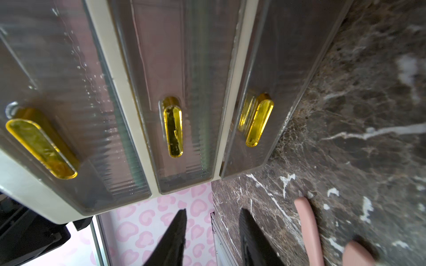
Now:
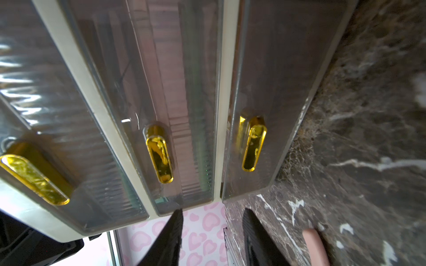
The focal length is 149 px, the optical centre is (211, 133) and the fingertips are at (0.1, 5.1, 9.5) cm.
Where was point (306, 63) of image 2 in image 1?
[308, 44]
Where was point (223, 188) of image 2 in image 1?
[223, 166]
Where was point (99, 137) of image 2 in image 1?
[113, 106]
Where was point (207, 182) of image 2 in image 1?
[209, 159]
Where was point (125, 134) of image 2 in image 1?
[141, 104]
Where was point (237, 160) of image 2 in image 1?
[240, 136]
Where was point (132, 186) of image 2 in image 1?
[139, 161]
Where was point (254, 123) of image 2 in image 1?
[262, 99]
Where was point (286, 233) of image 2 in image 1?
[277, 205]
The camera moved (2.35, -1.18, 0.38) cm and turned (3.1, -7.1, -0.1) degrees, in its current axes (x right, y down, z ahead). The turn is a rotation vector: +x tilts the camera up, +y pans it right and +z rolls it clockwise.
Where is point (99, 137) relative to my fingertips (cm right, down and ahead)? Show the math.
Same point in image 1: (113, 106)
Lens distortion: small
Corrected for the turn = (113, 106) rotated by (-3.1, 7.1, 0.1) degrees = (138, 116)
Disparity in x = 138 - 99 = 39 px
Pixels from centre = 138 - 211 = -73 px
Depth = (focal length * move right - pixels from centre * move ahead) / disparity = (149 * 2.35 - (-73) * 0.38) / 39 = (350.15 - (-27.74)) / 39 = 377.89 / 39 = 9.7 cm
Right of the camera = (x - centre x) * depth / focal length = (99 - 211) * 9.7 / 149 = -7.3 cm
Down from the camera = (y - centre y) * depth / focal length = (137 - 133) * 9.7 / 149 = 0.3 cm
Offset = (right, down, depth) - fingertips = (-7.3, 0.3, 9.7) - (0.1, 5.1, 9.5) = (-7.4, -4.8, 0.2) cm
Between the fingers? no
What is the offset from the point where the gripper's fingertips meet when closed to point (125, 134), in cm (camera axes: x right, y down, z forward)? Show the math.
Same point in image 1: (141, 104)
Lens distortion: small
Corrected for the turn = (141, 104) rotated by (-3.1, 7.1, 0.1) degrees = (163, 113)
Disparity in x = 163 - 125 = 38 px
Pixels from centre = 163 - 211 = -48 px
Depth = (focal length * move right - pixels from centre * move ahead) / disparity = (149 * 2.35 - (-48) * 0.38) / 38 = (350.15 - (-18.24)) / 38 = 368.39 / 38 = 9.7 cm
Right of the camera = (x - centre x) * depth / focal length = (125 - 211) * 9.7 / 149 = -5.6 cm
Down from the camera = (y - centre y) * depth / focal length = (134 - 133) * 9.7 / 149 = 0.1 cm
Offset = (right, down, depth) - fingertips = (-5.6, 0.1, 9.7) - (0.1, 5.1, 9.5) = (-5.7, -5.0, 0.2) cm
Between the fingers? no
